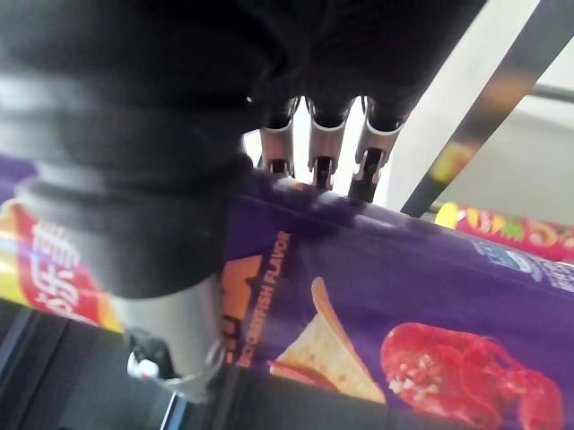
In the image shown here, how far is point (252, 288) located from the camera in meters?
0.085

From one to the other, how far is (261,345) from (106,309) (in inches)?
1.96

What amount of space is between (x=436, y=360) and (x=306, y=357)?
43 mm

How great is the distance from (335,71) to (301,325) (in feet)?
0.238

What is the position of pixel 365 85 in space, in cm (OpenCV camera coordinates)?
(2.1, -3.5, 6.8)

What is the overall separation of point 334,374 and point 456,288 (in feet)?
0.160

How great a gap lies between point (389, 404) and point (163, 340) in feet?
0.253

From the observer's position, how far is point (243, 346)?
0.088m

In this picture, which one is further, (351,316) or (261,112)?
(351,316)

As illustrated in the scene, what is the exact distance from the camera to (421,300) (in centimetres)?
8.9

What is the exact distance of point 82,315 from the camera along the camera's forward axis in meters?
0.086

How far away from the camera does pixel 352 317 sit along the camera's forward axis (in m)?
0.087

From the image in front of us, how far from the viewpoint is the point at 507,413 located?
8.9 cm

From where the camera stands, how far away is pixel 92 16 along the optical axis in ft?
0.108

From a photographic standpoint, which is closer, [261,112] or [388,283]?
[261,112]

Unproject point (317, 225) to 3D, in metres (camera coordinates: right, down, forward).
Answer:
(0.012, 0.000, 0.087)

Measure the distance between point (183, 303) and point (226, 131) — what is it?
3.9cm

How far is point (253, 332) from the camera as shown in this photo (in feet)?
0.286

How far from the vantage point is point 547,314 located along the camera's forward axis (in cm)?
8.9

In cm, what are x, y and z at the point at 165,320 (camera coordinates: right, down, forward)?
(-2.6, 2.2, 6.2)

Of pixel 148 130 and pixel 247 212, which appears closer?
pixel 148 130
